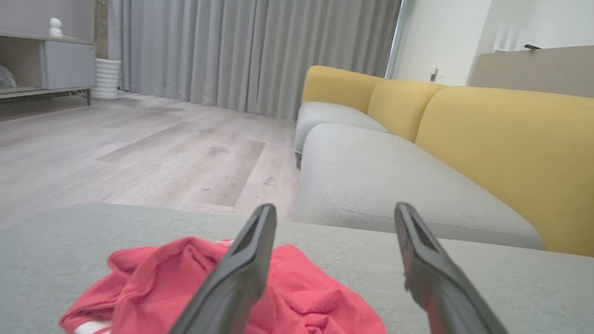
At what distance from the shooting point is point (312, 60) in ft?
11.678

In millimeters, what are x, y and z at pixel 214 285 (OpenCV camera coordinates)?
(-20, 29, 73)

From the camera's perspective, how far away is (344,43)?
11.488 ft

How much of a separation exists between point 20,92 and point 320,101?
208.9 cm

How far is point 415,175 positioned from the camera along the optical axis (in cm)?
80.6

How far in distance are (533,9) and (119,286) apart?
2263 mm

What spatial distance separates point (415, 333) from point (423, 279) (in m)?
0.217

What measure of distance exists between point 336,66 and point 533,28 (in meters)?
2.188

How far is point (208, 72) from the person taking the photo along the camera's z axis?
360.4cm

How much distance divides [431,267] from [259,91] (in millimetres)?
3723

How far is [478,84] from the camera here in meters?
1.661

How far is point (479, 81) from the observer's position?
1653mm

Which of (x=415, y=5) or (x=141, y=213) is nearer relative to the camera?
(x=141, y=213)

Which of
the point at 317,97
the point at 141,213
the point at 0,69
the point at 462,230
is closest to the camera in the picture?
the point at 141,213

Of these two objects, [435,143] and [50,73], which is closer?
[435,143]

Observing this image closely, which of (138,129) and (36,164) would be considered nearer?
(36,164)

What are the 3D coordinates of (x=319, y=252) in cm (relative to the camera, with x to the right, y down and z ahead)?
(2.8, 10.5, 36.1)

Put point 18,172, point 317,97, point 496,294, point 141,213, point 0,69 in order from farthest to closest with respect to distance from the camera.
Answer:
point 317,97 → point 0,69 → point 18,172 → point 141,213 → point 496,294

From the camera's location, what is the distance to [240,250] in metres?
0.086

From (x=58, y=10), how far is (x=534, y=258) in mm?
3444

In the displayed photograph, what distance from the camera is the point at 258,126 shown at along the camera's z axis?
3.021 metres

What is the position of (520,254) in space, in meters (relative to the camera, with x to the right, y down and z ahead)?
(0.357, 0.140, 0.433)

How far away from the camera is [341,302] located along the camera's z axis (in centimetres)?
23.7
